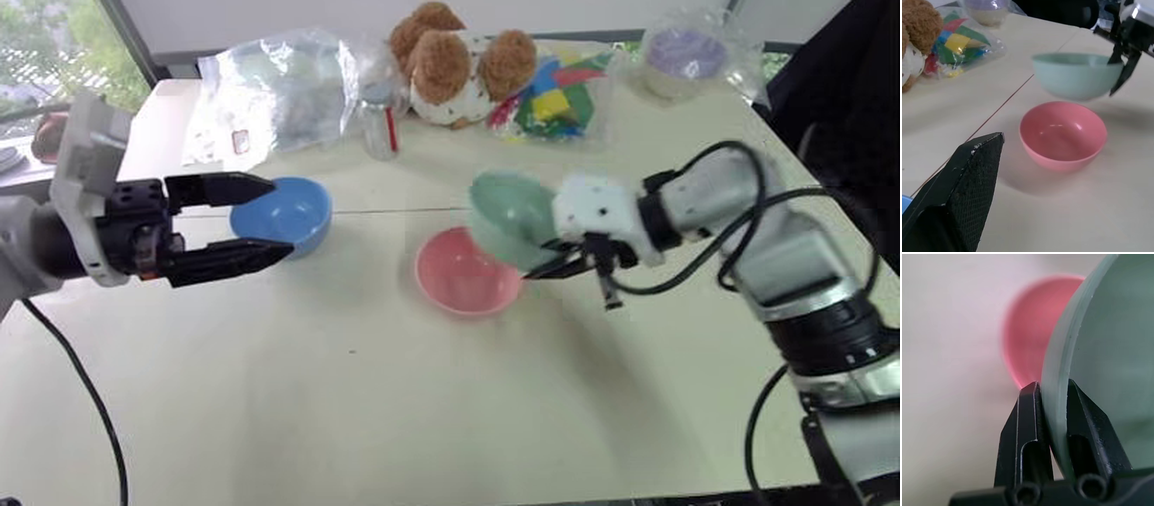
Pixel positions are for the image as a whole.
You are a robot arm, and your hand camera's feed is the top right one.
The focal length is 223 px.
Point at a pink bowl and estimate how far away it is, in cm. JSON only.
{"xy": [1062, 135], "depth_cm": 36.0}
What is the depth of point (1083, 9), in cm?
94.2
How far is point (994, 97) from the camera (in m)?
0.427
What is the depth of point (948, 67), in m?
0.456
